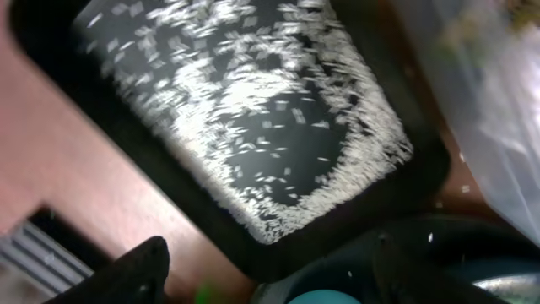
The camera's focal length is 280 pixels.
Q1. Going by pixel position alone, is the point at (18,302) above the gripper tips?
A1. No.

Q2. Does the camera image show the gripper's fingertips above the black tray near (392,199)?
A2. No.

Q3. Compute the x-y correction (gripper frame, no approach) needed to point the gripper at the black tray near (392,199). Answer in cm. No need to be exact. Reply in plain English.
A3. It's 10 cm right and 6 cm down in the gripper's frame.

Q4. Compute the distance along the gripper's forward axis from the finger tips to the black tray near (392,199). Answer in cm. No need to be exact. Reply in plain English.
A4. About 11 cm, forward only.

